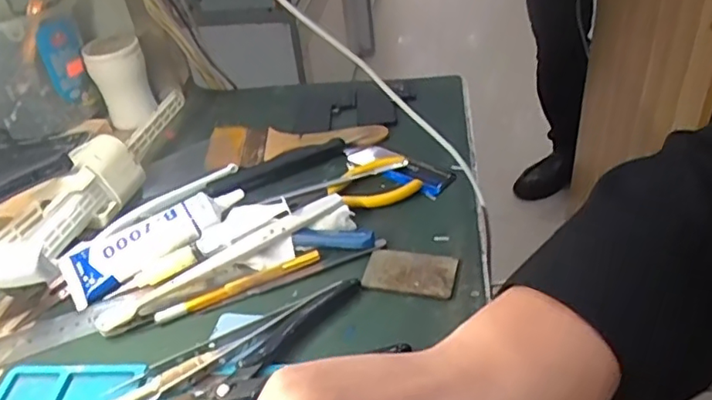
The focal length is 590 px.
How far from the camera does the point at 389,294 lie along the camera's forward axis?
15.19 inches

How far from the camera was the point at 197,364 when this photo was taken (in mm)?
344

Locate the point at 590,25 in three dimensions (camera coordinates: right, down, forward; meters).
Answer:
(0.571, -0.426, 1.434)

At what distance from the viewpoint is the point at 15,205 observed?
0.48m

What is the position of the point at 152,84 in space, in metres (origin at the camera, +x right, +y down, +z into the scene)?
(-0.216, -0.123, 0.625)

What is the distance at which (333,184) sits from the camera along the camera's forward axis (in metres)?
0.47

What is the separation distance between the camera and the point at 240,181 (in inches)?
19.52

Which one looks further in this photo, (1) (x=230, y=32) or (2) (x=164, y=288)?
(1) (x=230, y=32)

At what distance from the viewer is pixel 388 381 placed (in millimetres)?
183

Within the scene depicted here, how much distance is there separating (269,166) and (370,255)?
0.459 ft

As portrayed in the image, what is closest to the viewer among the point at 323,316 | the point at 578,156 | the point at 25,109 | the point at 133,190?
the point at 323,316

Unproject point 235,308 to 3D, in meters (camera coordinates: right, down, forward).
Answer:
(-0.080, 0.072, 0.390)

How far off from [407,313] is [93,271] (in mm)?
222

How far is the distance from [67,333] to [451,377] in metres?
0.30

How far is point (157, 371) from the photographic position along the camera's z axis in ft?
1.15

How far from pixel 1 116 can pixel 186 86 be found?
0.585 ft

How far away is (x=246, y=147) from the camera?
0.54m

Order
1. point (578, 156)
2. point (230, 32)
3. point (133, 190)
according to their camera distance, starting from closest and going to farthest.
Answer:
point (133, 190)
point (230, 32)
point (578, 156)

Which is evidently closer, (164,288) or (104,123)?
(164,288)

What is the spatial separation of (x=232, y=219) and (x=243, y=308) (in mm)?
81

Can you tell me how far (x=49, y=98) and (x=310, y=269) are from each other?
332 mm

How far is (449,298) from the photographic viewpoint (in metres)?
0.38

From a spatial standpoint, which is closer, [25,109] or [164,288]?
[164,288]
